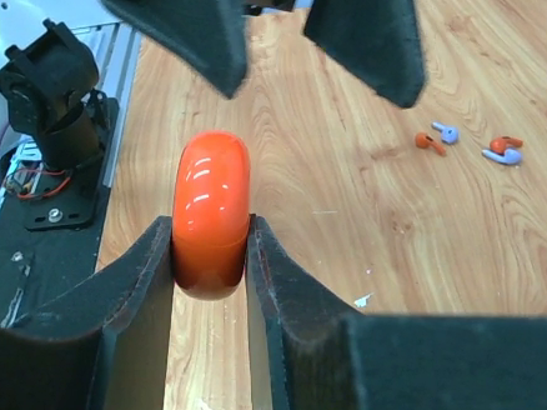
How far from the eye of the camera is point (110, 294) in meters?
0.087

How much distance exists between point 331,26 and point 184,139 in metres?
0.356

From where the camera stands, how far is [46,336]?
2.48 inches

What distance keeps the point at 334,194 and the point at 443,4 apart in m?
0.382

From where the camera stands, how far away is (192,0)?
14.4 cm

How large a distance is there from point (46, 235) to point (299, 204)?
0.245 m

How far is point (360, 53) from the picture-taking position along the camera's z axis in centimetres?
18.9

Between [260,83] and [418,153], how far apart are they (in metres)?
0.213

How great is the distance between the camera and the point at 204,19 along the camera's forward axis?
0.459 feet

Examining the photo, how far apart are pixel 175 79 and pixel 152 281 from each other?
55.8cm

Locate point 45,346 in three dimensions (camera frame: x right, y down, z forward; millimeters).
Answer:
(-21, 13, 43)

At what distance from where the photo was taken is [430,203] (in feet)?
1.480

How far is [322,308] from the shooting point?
3.27 inches

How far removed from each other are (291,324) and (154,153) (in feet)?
1.569

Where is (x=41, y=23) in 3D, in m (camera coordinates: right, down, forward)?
(-0.208, -0.163, 0.408)

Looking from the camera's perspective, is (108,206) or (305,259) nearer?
(305,259)

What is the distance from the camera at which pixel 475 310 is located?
382mm

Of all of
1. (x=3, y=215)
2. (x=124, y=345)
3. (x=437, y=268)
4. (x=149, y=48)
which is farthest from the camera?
(x=149, y=48)

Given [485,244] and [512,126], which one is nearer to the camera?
[485,244]

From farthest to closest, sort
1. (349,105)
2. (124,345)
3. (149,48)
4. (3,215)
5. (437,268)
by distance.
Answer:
(149,48)
(349,105)
(3,215)
(437,268)
(124,345)

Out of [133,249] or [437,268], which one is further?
[437,268]

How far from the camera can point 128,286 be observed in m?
0.091

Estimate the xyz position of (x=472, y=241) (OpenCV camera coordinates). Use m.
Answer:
(0.165, 0.030, 0.421)
